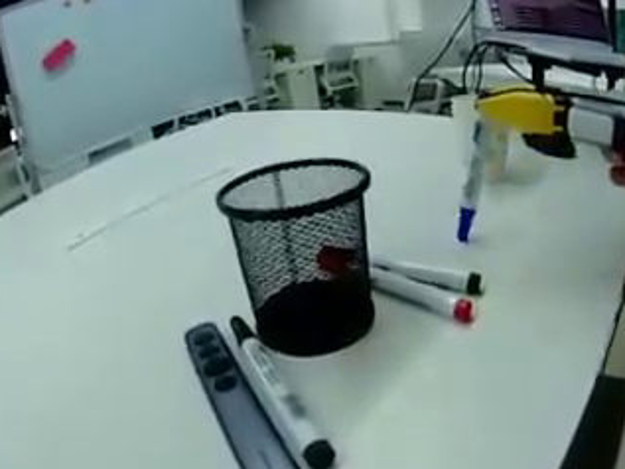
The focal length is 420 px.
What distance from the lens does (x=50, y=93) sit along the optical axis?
1095 mm

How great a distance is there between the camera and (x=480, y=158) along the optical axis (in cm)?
30.5

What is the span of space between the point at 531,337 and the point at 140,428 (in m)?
0.248

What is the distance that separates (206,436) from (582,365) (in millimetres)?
224

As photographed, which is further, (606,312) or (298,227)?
(606,312)

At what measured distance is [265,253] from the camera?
0.723 feet

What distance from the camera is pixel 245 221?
210 mm

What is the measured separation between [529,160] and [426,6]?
15.214ft

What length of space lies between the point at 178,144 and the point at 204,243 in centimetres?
66.3

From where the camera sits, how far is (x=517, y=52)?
2.222 feet

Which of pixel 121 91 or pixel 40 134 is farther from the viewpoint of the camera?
pixel 121 91

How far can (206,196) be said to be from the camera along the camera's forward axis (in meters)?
0.577

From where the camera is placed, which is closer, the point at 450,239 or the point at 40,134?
the point at 450,239

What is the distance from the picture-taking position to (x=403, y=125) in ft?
2.625

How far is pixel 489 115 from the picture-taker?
0.889 feet

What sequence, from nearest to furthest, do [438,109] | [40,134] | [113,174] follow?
1. [113,174]
2. [40,134]
3. [438,109]

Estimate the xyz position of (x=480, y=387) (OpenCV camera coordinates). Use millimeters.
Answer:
(93, 81, 203)

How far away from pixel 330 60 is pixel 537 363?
16.078ft

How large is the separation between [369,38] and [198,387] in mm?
5379

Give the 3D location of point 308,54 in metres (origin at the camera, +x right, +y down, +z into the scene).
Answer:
(-0.073, -2.601, 5.550)

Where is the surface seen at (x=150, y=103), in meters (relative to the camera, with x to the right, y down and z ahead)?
(-0.564, -0.486, 1.349)

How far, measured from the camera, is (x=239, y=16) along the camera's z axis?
1.475 meters

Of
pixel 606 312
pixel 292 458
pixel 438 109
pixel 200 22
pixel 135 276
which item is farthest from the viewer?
pixel 438 109
